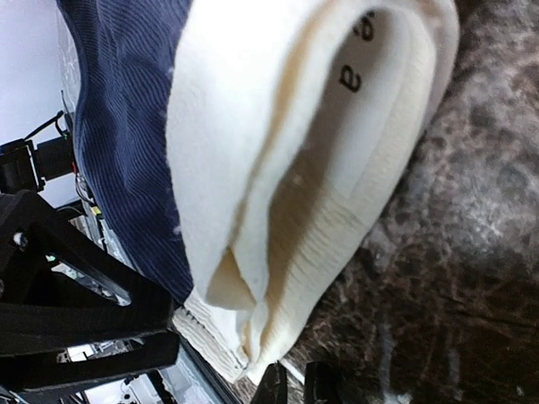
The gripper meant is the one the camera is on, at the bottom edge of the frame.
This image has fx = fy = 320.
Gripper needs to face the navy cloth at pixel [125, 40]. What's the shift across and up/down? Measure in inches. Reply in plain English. Shift it 2.6 in left and 4.3 in up.
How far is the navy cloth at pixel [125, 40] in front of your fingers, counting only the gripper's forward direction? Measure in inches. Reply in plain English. It's 2.3 in.
